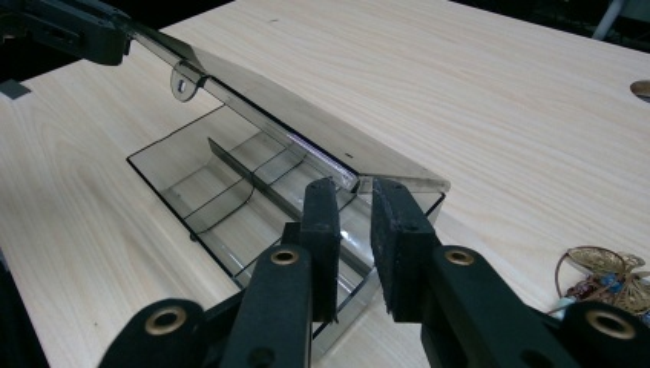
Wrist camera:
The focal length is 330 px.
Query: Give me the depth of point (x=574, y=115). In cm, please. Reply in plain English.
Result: The distance from the camera to point (x=574, y=115) is 31.5 centimetres.
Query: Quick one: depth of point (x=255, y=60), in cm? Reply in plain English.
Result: Point (x=255, y=60) sits 40.7 centimetres from the camera.
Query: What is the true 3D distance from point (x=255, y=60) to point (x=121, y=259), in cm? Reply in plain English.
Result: The distance from point (x=255, y=60) to point (x=121, y=259) is 27.6 centimetres.
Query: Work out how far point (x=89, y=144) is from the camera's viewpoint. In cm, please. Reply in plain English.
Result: The distance between the lens and point (x=89, y=144) is 31.5 centimetres.
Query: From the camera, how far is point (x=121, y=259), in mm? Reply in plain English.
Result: The distance from the camera to point (x=121, y=259) is 232 millimetres.
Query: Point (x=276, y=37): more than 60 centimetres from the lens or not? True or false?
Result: false
